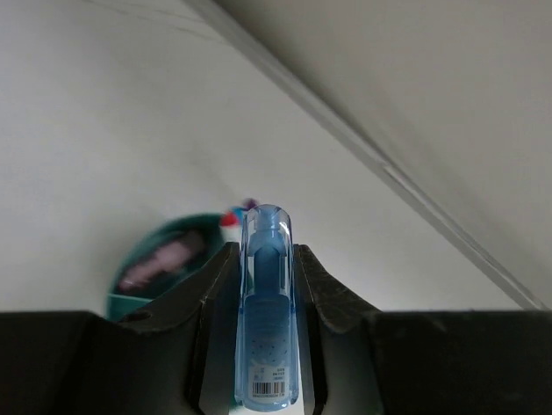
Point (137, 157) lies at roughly 14 inches from the camera.
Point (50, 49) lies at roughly 13 inches from the camera.
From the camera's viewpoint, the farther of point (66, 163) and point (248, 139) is point (248, 139).
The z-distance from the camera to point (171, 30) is 16 inches.
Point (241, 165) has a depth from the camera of 16 inches.
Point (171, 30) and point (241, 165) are 7 inches apart.
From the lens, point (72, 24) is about 14 inches away.
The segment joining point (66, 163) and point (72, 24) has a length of 6 inches.
